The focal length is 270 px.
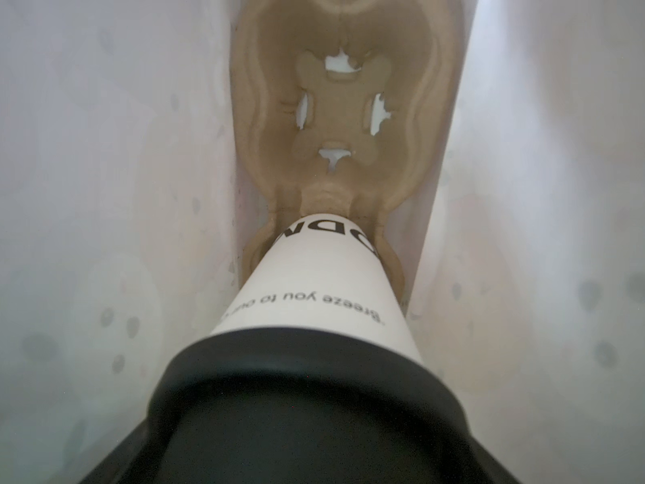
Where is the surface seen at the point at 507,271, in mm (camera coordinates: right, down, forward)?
(137, 21, 214)

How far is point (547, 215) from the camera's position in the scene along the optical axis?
20.1 centimetres

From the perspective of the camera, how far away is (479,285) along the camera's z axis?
21.9 cm

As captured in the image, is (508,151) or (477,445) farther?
(508,151)

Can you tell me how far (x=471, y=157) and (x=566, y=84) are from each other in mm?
59

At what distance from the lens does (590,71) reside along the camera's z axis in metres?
0.17

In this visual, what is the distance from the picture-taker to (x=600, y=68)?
0.574 ft

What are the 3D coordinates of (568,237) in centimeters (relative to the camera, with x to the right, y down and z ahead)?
(17.0, -0.2, 20.5)

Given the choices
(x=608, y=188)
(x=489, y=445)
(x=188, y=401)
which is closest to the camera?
(x=188, y=401)

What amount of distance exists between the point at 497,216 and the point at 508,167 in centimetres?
3.1

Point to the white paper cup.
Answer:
[318,284]

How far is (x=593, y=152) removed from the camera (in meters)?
0.19

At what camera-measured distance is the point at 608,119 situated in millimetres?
182

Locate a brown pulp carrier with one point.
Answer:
(339, 104)

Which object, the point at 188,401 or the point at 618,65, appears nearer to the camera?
the point at 188,401

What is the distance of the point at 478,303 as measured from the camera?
0.22m

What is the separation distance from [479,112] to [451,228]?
0.07m

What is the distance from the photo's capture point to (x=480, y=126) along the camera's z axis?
0.612 ft

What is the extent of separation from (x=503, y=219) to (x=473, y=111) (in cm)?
7.2
